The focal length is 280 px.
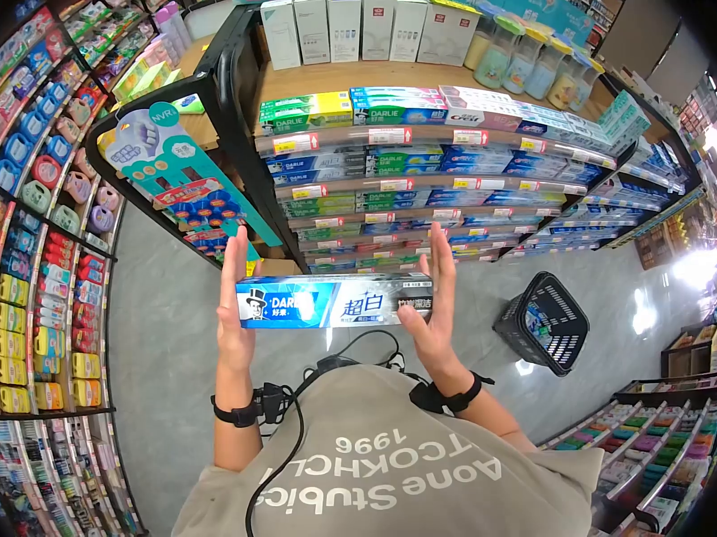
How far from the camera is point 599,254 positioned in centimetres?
169.9

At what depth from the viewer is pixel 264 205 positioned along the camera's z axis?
2.510 ft

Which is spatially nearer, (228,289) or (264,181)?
(228,289)

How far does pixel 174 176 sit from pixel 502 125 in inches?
32.06

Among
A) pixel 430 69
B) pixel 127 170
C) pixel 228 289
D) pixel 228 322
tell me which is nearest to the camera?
pixel 228 322

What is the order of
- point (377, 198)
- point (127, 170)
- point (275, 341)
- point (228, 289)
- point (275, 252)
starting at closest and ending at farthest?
point (228, 289)
point (127, 170)
point (377, 198)
point (275, 252)
point (275, 341)

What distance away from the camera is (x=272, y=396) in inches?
14.46

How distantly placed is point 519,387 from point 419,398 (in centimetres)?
160.1

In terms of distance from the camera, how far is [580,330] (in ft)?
3.717

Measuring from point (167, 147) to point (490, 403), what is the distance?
0.774 meters

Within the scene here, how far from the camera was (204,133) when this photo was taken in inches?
19.58

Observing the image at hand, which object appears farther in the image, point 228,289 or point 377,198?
point 377,198

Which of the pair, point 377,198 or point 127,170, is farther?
point 377,198

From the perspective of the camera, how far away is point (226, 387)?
1.059 feet

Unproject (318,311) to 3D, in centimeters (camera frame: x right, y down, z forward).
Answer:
(-4.6, 5.0, 31.5)

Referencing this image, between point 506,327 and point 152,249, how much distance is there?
241.9cm

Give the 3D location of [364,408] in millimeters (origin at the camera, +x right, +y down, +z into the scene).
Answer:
(12, 217, 389)

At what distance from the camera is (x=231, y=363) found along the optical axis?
308 millimetres

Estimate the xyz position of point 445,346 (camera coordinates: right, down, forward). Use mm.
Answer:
(103, 90, 304)

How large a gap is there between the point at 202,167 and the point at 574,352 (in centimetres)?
174.5

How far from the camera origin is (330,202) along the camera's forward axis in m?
0.803

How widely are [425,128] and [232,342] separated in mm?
556

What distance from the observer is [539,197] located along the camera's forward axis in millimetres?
894
